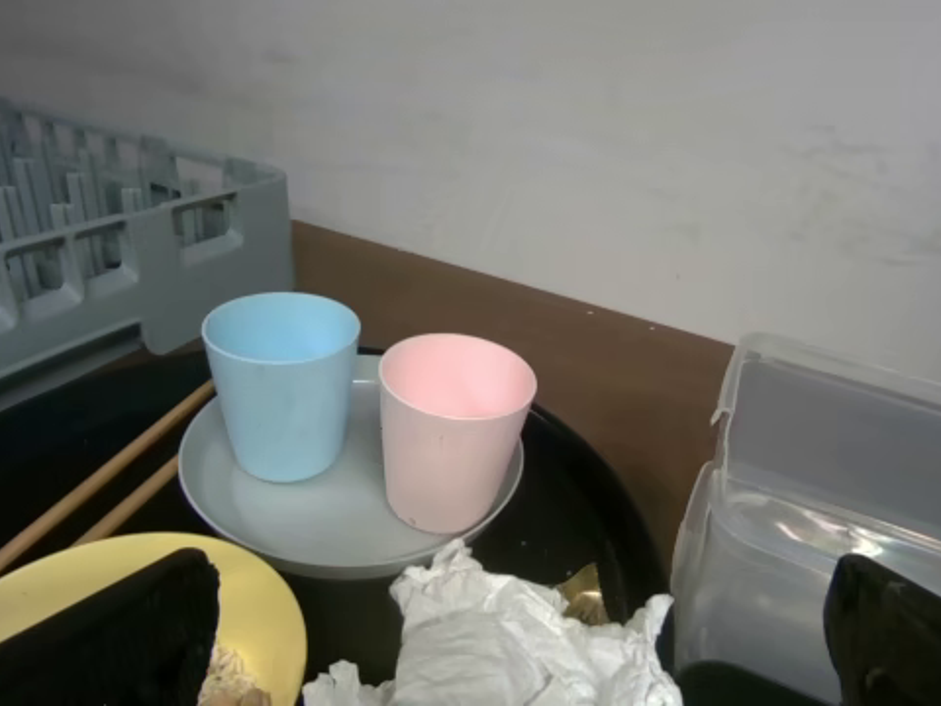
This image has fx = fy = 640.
[request] Is the blue cup lost if only the left half of the frame is kept?
[A] no
[B] yes
[reply] A
[request] In the camera image, if the gripper moves a little to the right, is it moving toward or away from the blue cup?
[A] toward
[B] away from
[reply] B
[request] Was the camera aimed too far left to have the plate seen at x=320, y=522 centred?
[A] yes
[B] no
[reply] B
